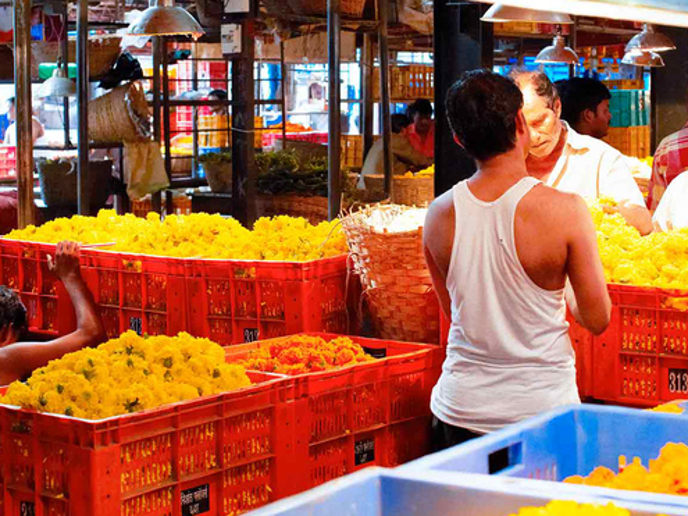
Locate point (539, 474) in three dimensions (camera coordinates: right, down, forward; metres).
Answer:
(0.47, 0.52, 2.95)

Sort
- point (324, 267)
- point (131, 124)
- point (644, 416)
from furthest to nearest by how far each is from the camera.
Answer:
point (131, 124), point (324, 267), point (644, 416)

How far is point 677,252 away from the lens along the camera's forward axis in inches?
200

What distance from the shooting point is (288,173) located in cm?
1167

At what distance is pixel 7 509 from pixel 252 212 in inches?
261

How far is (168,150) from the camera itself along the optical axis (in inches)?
444

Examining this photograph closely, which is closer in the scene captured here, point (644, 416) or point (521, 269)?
point (644, 416)

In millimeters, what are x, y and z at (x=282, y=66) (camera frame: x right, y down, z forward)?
(-609, -1911, 12151)

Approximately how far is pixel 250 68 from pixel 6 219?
2.45 m

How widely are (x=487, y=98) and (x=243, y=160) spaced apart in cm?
685

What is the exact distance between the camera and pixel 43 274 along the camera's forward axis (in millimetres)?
6827

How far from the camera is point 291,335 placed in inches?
218

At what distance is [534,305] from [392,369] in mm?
1462

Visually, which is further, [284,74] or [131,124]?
[284,74]

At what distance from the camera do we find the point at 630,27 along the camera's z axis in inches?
497

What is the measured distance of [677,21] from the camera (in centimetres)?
230

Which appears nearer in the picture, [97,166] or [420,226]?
[420,226]

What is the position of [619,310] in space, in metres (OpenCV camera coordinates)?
(1.11, 0.21, 4.90)

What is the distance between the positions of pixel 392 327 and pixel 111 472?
198 centimetres

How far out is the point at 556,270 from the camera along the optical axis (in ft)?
12.3

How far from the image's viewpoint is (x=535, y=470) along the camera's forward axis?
116 inches

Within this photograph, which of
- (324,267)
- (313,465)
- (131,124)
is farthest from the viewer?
(131,124)

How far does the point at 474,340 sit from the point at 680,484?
1.38 meters
